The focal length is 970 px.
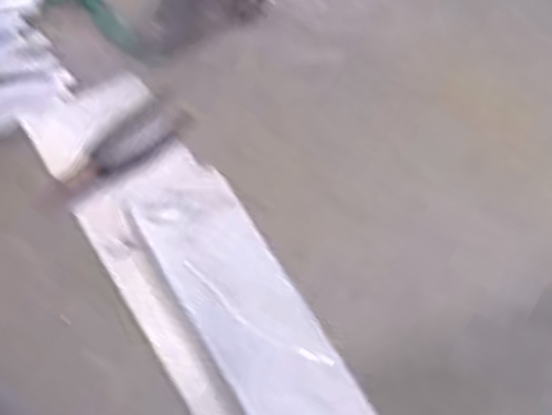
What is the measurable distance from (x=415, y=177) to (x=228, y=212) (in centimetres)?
77.2

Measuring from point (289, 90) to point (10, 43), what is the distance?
0.500 meters

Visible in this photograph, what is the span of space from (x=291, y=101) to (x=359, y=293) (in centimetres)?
36.6

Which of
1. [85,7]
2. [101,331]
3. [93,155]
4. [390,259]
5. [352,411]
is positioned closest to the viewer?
[352,411]

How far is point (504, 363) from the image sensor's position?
5.088 feet

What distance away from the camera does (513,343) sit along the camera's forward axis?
153.9cm

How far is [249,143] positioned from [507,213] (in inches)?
19.41

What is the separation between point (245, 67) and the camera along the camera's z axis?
5.909ft

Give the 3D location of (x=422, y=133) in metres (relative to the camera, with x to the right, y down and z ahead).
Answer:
(0.253, -0.126, 1.682)

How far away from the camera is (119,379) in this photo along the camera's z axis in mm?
1481

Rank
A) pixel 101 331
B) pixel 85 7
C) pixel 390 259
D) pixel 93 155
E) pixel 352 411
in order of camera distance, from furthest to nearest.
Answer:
1. pixel 85 7
2. pixel 390 259
3. pixel 101 331
4. pixel 93 155
5. pixel 352 411

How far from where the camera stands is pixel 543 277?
5.066ft

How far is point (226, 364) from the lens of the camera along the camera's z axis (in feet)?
2.774

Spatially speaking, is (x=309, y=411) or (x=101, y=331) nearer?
(x=309, y=411)

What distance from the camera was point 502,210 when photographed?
5.104 ft

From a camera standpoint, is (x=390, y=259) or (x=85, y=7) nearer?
(x=390, y=259)

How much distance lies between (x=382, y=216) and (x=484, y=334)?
270 millimetres

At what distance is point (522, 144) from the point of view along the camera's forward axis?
5.329 ft

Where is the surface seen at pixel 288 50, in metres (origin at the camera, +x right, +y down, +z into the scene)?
(0.023, -0.283, 1.785)

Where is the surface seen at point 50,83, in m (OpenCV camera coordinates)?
(-0.389, -0.212, 1.700)

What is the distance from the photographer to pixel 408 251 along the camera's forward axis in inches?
64.75

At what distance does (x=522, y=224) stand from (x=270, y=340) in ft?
2.652
